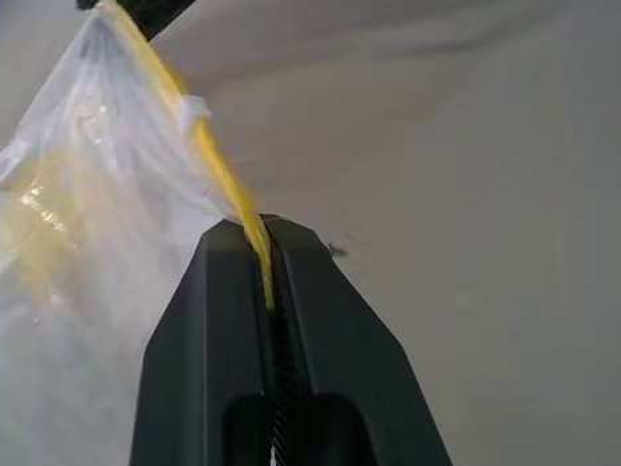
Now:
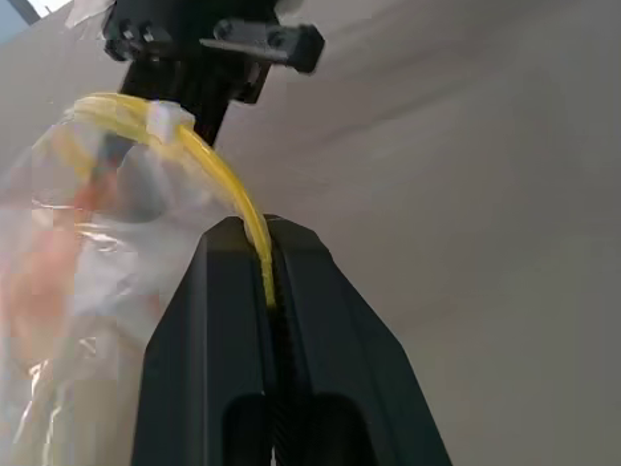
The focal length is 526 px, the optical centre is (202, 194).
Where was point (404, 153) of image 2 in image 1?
[474, 8]
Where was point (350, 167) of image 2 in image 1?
[419, 16]
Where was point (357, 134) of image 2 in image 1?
out of view
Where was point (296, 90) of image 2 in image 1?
out of view
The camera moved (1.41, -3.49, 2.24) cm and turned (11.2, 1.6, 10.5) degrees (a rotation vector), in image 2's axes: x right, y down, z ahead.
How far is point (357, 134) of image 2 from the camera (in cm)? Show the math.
Match in image 1: out of view, so can't triangulate
Depth ≈ 21.5 cm
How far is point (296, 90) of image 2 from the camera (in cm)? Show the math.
Match in image 1: out of view, so can't triangulate
Depth ≈ 25.8 cm
